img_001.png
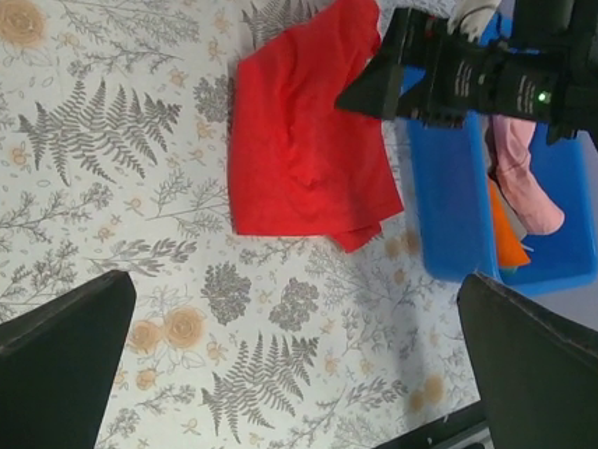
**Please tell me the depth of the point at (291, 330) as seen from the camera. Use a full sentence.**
In this image, the depth of the point at (291, 330) is roughly 61.1 cm.

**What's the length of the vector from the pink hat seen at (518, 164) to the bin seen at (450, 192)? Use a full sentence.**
The segment joining the pink hat seen at (518, 164) and the bin seen at (450, 192) has a length of 11.6 cm.

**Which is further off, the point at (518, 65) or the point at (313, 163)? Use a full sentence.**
Out of the point at (518, 65) and the point at (313, 163), the one further from the camera is the point at (313, 163).

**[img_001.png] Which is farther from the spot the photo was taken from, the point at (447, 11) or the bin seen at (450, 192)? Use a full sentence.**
Out of the point at (447, 11) and the bin seen at (450, 192), the one further from the camera is the point at (447, 11).

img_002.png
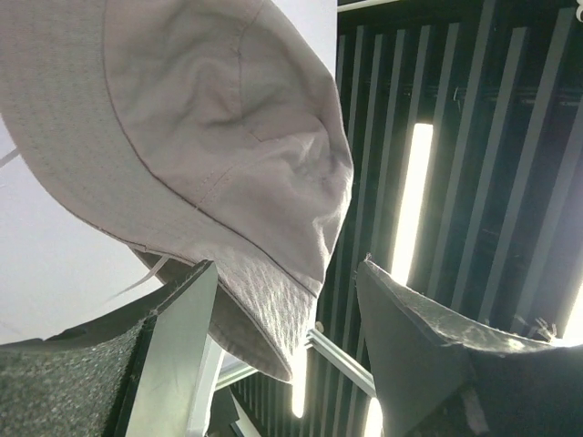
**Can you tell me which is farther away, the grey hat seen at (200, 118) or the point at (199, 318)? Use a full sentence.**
Measured from the camera, the farther of the grey hat seen at (200, 118) and the point at (199, 318) is the grey hat seen at (200, 118).

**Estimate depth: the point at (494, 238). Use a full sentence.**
The camera is separated from the point at (494, 238) by 185.6 cm.

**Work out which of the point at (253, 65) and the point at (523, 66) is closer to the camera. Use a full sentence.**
Of the point at (523, 66) and the point at (253, 65), the one nearer the lens is the point at (253, 65).

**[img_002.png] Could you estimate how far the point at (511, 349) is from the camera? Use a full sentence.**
In camera coordinates, the point at (511, 349) has a depth of 6.1 cm.

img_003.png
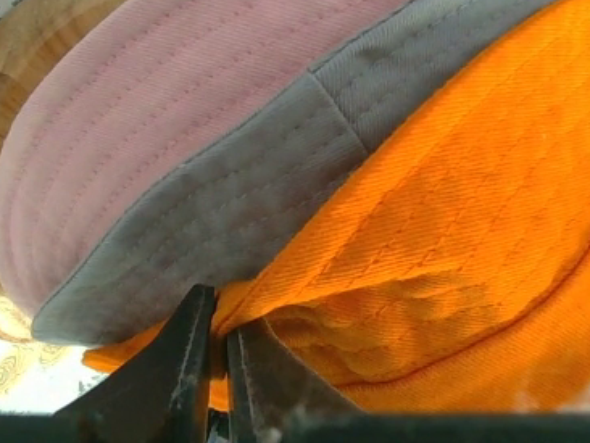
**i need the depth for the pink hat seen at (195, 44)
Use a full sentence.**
Judging by eye, the pink hat seen at (195, 44) is 11.2 cm from the camera.

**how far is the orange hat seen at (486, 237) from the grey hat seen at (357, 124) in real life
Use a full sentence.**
A straight line from the grey hat seen at (357, 124) to the orange hat seen at (486, 237) would be 4.1 cm long.

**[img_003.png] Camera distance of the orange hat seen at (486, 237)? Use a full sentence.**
Measured from the camera, the orange hat seen at (486, 237) is 13.5 cm away.

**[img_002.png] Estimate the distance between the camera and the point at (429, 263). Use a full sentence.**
From the lens, the point at (429, 263) is about 223.4 cm away.

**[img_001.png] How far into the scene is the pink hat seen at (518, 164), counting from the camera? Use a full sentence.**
From the lens, the pink hat seen at (518, 164) is about 74.6 cm away.

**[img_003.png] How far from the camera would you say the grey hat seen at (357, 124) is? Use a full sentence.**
The grey hat seen at (357, 124) is at a depth of 11.5 cm.

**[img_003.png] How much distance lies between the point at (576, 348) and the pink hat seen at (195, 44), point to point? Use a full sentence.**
The point at (576, 348) and the pink hat seen at (195, 44) sit about 11.4 cm from each other.

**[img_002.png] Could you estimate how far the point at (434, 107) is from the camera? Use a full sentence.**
Along the camera's viewing axis, the point at (434, 107) is 204.2 cm out.

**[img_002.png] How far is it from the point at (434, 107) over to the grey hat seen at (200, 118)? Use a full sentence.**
The straight-line distance between the point at (434, 107) and the grey hat seen at (200, 118) is 212.1 cm.

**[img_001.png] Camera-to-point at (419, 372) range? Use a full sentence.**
The distance from the camera to the point at (419, 372) is 73.6 cm.

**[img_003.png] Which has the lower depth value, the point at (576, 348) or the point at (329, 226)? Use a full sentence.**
Checking the point at (576, 348) against the point at (329, 226), the one with less depth is the point at (329, 226).

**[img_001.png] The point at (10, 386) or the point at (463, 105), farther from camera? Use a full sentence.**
Checking the point at (10, 386) against the point at (463, 105), the farther from the camera turns out to be the point at (463, 105).

